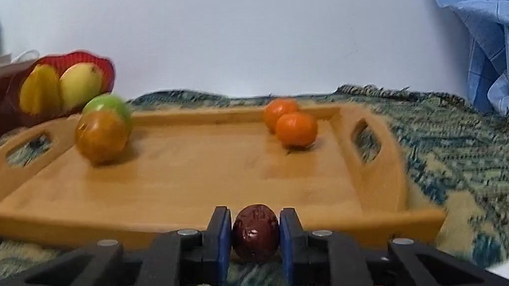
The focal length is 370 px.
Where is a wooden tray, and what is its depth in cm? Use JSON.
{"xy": [186, 164], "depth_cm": 33.4}
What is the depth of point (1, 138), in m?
0.553
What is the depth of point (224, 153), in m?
0.353
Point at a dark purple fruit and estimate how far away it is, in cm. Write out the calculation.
Location: (255, 229)
Opposite edges: (255, 204), (255, 261)
Span in the image = 261 - 204 = 57 px
True span ≈ 2.1 cm
Distance = focal length * true span / span in the image = 370 * 2.1 / 57 = 13.6 cm
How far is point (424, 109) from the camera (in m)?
0.533
